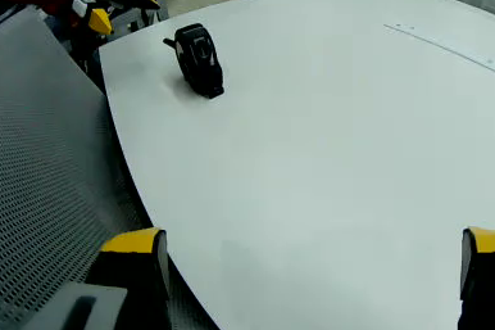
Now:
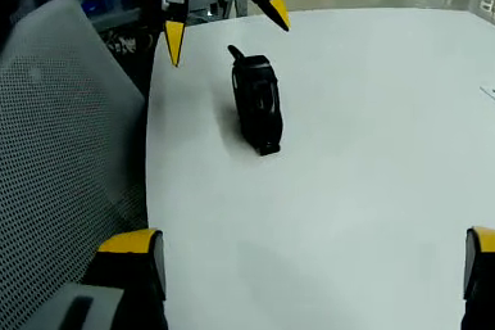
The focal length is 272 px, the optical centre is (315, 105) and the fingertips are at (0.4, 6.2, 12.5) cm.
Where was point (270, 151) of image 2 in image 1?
[217, 94]
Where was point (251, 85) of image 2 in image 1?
[192, 43]
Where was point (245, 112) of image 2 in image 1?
[189, 66]
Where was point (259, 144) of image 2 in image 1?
[207, 92]
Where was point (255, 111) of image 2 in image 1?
[199, 61]
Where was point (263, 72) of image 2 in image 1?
[199, 32]
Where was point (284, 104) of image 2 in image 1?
[219, 65]
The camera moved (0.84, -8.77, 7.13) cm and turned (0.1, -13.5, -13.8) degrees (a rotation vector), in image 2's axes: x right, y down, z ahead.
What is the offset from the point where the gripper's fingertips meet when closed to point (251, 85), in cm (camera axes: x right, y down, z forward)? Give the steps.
Same point in image 1: (192, 43)
Lens distortion: too large to triangulate
Estimated depth ≈ 28.3 cm
Right of the camera ≈ -6.8 cm
Down from the camera ≈ -2.2 cm
Offset = (right, down, depth) - fingertips = (-6.8, -2.2, 28.3) - (0.4, 6.2, 12.5) = (-7.2, -8.4, 15.8) cm
If I closed now, would that point be between the fingertips? no
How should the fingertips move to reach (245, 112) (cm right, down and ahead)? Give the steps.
Same point in image 1: (189, 66)
Lens distortion: too large to triangulate
Estimated depth ≈ 29.8 cm
Right of the camera ≈ -7.9 cm
Down from the camera ≈ 0.7 cm
Offset = (right, down, depth) - fingertips = (-7.9, 0.7, 29.8) - (0.4, 6.2, 12.5) = (-8.3, -5.5, 17.3) cm
If I closed now, would that point be between the fingertips? no
